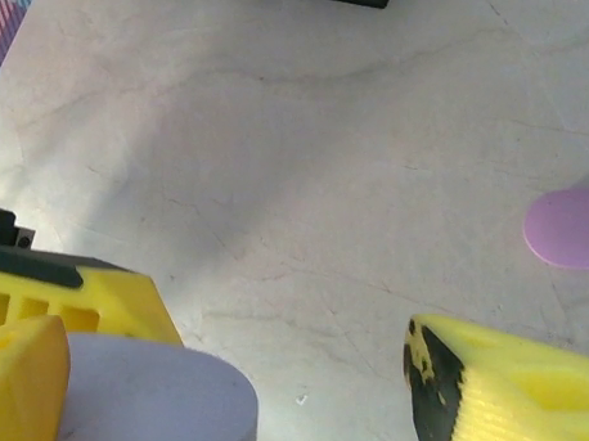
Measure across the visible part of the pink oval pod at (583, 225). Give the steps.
True span ≈ 3.9 cm
Edges: (583, 189), (583, 268)
Apparent span = 268 − 189 = 79 px
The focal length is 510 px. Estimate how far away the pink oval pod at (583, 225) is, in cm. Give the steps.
Depth = focal length × true span / apparent span = 510 × 3.9 / 79 = 25.2 cm
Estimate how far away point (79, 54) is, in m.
0.549
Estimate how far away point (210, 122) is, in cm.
42.8
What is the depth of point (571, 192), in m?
0.258
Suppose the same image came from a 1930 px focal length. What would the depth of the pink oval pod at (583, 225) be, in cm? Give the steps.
Depth = focal length × true span / apparent span = 1930 × 3.9 / 79 = 95.3 cm
